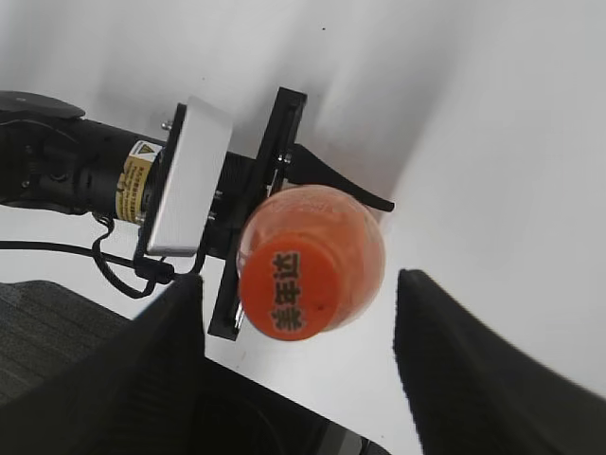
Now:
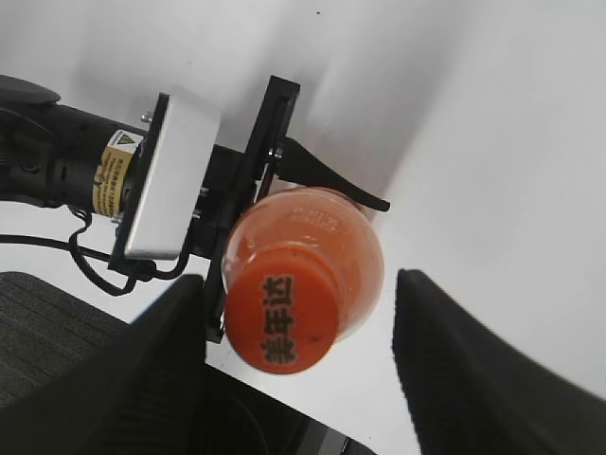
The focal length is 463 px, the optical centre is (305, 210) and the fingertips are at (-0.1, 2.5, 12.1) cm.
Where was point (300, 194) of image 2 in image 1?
[307, 190]
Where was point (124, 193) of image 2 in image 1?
[145, 199]
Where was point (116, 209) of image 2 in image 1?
[138, 213]
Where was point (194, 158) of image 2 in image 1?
[209, 163]
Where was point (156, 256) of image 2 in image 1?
[176, 252]
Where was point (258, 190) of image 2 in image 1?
[269, 193]
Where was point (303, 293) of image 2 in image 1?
[309, 268]
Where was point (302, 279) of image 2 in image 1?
[308, 255]
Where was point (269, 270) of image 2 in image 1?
[278, 248]
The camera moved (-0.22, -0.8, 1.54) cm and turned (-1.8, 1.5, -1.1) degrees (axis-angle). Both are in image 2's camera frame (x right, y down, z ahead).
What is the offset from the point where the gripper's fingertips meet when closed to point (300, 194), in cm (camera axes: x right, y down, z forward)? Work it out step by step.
In image 1: (307, 190)
Lens distortion: small
Corrected for the turn = (307, 190) rotated by (1.8, -1.5, 1.1) degrees = (295, 175)
Disparity in y = 175 − 194 = -19 px
Pixels from centre = 175 − 210 = -35 px
Depth = (focal length × move down − pixels from centre × move ahead) / disparity = (463 × (-0.8) − (-35) × 1.54) / (-19) = (-370.4 − (-53.9)) / (-19) = -316.5 / (-19) = 16.7 cm
Right of the camera = (x − centre x) × depth / focal length = (300 − 305) × 16.7 / 463 = -0.2 cm
Down from the camera = (y − centre y) × depth / focal length = (194 − 210) × 16.7 / 463 = -0.6 cm
Offset = (right, down, depth) − fingertips = (-0.2, -0.6, 16.7) − (-0.1, 2.5, 12.1) = (-0.1, -3.1, 4.6) cm
Between the fingers? no
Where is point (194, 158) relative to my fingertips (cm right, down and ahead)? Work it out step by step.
In image 1: (209, 163)
Lens distortion: small, but there's too little parallax to triangulate reliably
Estimated depth ≈ 19.2 cm
Right of the camera = (x − centre x) × depth / focal length = (194 − 305) × 19.2 / 463 = -4.6 cm
Down from the camera = (y − centre y) × depth / focal length = (158 − 210) × 19.2 / 463 = -2.2 cm
Offset = (right, down, depth) − fingertips = (-4.6, -2.2, 19.2) − (-0.1, 2.5, 12.1) = (-4.5, -4.7, 7.1) cm
Between the fingers? no
